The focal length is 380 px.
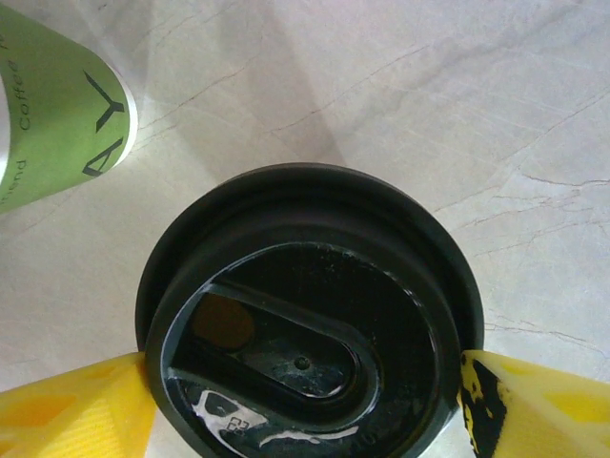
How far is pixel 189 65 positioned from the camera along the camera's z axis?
0.184 m

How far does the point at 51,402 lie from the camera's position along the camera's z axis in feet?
0.232

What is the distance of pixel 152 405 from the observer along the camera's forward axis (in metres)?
0.089

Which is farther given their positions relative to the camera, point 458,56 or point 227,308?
point 458,56

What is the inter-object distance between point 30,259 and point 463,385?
0.236m

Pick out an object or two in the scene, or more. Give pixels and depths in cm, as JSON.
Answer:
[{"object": "black lid", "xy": [305, 324], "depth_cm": 8.1}]

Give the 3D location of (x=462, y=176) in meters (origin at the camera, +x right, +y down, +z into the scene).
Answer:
(0.082, -0.027, 0.189)

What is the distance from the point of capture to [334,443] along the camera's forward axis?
9.4cm

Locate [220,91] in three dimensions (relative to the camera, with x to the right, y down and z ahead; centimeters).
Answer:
(-4.0, -6.9, 18.6)

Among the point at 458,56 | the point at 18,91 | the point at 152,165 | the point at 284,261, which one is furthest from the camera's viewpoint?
the point at 152,165

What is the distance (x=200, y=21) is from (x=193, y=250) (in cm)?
14.3

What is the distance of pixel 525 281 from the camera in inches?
7.92

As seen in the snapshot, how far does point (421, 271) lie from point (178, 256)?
5.6 cm

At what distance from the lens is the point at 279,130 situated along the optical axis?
18.9 cm

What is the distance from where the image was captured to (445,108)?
181 mm

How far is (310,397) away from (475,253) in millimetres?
143

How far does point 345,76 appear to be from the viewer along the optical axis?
181mm

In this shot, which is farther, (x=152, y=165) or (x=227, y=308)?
(x=152, y=165)
